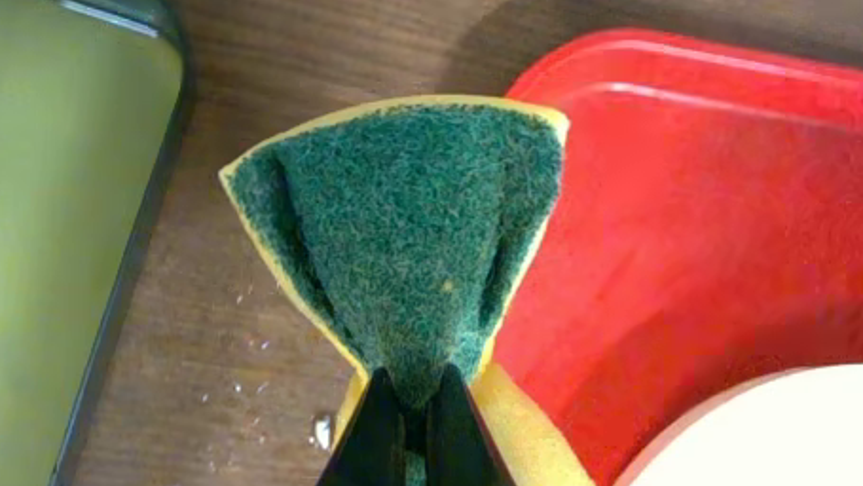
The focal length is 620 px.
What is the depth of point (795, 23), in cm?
21.3
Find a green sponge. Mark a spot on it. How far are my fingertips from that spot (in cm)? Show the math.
Where the fingertips would meet: pixel (417, 400), depth ≈ 9.5 cm
Green sponge: pixel (393, 200), depth ≈ 9.2 cm
Forward = object depth - fingertip depth = 9.2 - 9.5 = -0.3 cm
Right of the fingertips ≈ -0.3 cm
Down from the fingertips ≈ -3.1 cm
Total distance = sqrt(forward^2 + right^2 + down^2) = sqrt((-0.3)^2 + (-0.3)^2 + (-3.1)^2) = 3.1 cm
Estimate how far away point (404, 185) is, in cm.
9.2
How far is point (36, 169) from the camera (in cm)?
18.2
